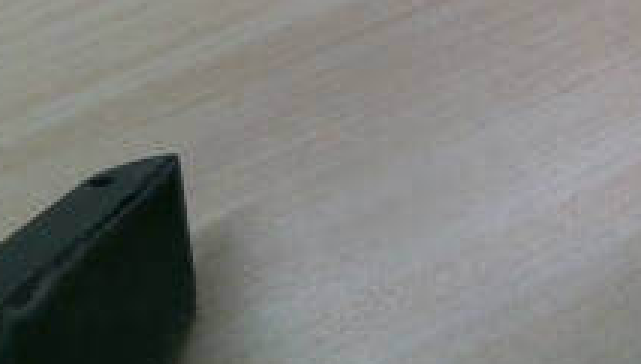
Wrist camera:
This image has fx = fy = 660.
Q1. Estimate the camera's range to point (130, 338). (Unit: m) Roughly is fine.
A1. 0.08 m

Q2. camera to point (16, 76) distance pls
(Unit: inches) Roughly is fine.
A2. 5 in

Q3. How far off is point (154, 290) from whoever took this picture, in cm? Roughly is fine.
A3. 8 cm

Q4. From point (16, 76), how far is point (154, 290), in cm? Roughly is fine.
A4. 7 cm

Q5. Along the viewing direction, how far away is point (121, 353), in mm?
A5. 76 mm

